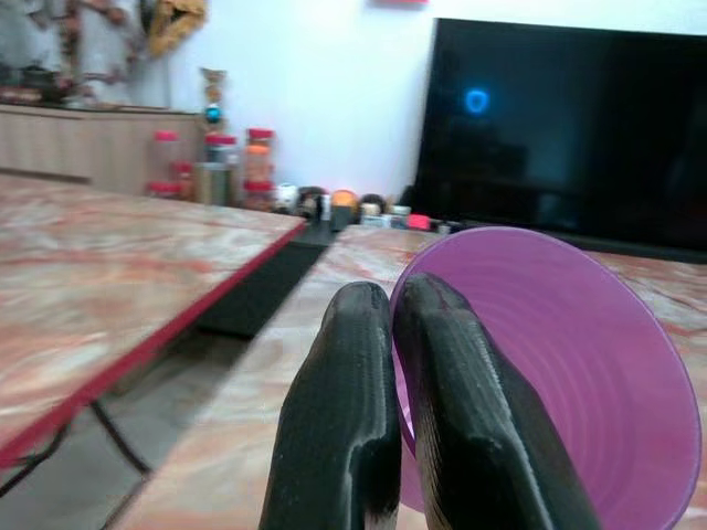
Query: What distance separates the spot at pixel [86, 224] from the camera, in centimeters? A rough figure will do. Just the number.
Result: 82
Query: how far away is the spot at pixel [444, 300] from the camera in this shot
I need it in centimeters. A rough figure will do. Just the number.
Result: 9
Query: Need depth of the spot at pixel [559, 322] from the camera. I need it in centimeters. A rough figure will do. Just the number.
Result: 13
